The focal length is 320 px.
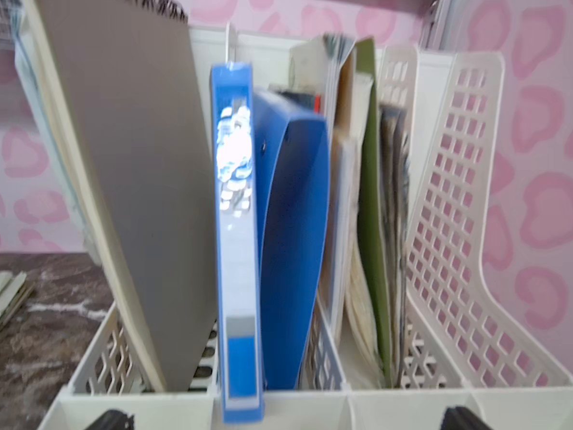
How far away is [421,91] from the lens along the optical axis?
0.37 m

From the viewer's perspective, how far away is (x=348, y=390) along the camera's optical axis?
191 mm

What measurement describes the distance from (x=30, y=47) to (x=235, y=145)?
4.21 inches

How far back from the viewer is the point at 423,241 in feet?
1.34

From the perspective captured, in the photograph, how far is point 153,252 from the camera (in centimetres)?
23.1

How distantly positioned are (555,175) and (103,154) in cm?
38.8

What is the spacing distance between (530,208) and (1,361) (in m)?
0.54

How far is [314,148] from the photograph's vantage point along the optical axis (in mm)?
177

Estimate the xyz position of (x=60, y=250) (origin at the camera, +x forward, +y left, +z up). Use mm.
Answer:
(476, 340, -51)

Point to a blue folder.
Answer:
[238, 233]

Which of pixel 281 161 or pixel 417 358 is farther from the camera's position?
pixel 417 358

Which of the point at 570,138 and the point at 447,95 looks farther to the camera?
the point at 447,95

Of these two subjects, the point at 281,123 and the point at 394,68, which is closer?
the point at 281,123

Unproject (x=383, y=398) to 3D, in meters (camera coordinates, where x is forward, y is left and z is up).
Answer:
(0.191, -0.059, -0.105)

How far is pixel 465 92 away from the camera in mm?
342

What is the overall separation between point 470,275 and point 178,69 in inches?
12.96

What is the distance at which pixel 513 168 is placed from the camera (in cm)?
36.3

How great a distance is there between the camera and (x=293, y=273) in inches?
8.39

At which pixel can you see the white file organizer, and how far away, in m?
[468, 213], 0.330 m
